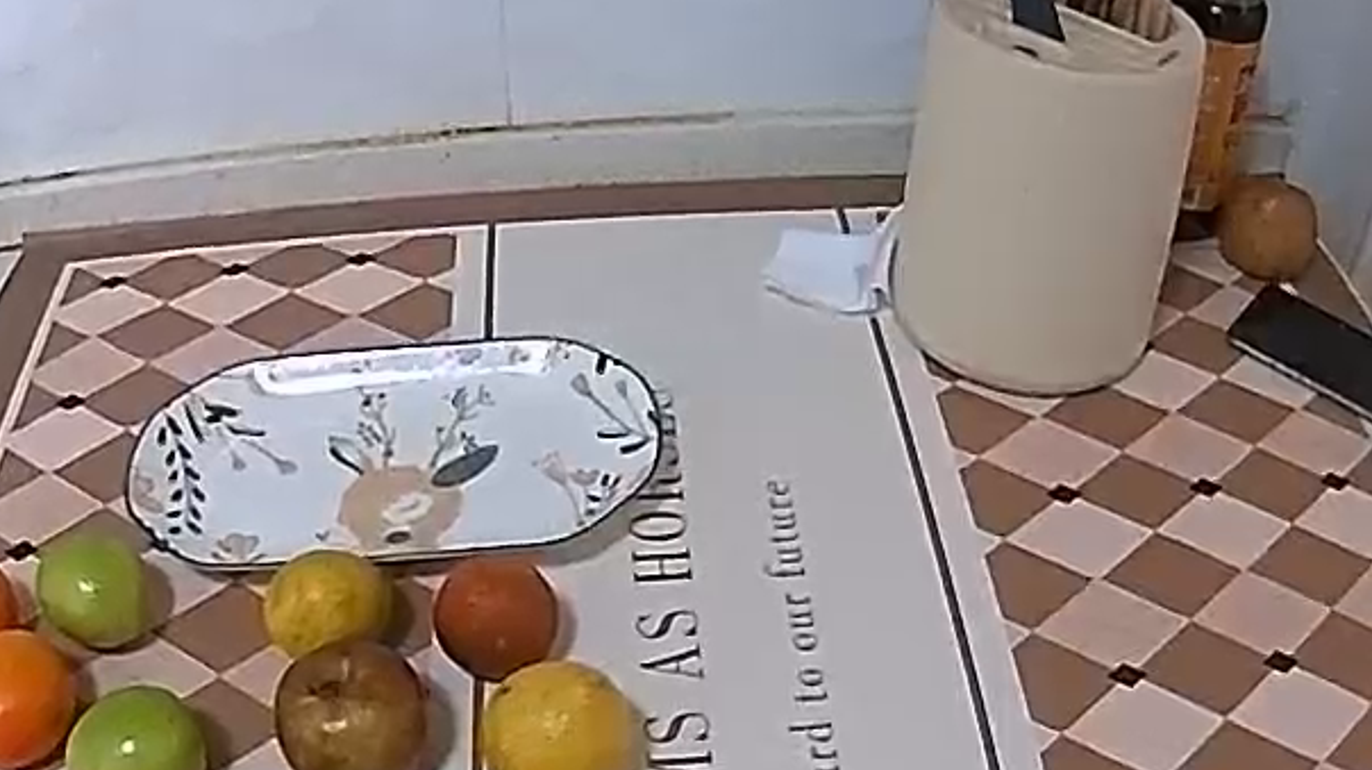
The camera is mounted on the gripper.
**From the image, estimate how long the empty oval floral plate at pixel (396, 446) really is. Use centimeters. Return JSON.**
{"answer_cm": 28.5}

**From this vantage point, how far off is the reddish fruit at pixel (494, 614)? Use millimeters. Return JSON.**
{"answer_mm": 620}

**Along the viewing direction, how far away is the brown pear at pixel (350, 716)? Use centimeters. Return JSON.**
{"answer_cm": 56.9}

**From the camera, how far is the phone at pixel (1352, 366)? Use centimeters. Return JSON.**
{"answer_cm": 76.6}

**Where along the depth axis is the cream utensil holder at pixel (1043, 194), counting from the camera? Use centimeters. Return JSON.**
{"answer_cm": 67.5}

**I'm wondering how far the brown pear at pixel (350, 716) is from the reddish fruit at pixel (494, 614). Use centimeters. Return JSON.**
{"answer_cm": 8.5}

